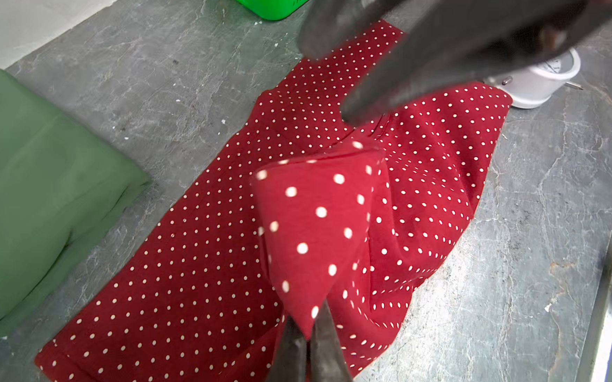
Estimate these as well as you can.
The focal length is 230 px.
Query: Which is further into the scene, point (x=499, y=272) or point (x=393, y=283)?
Result: point (x=499, y=272)
Query: Is point (x=290, y=123) or is point (x=33, y=66) the farther one from the camera?
Result: point (x=33, y=66)
Query: How far off is point (x=515, y=119) from whoever took this picture in centimeters? Leave out the unit.
Result: 28.4
Query: From where the camera sits, does point (x=139, y=196) lie nearer than point (x=228, y=54)?
Result: yes
